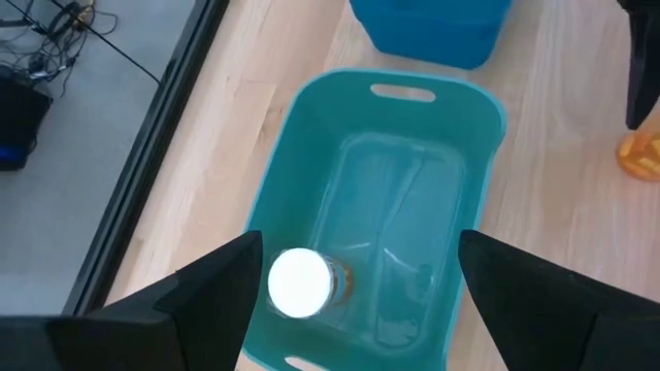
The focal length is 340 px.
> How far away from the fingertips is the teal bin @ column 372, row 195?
It measures 179mm.
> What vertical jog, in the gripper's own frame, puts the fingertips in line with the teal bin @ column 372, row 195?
It's 48mm down in the gripper's frame.
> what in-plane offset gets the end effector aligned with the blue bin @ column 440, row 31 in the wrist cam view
Approximately 72mm to the right and 82mm up.
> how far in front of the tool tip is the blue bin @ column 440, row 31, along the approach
Close to 183mm.
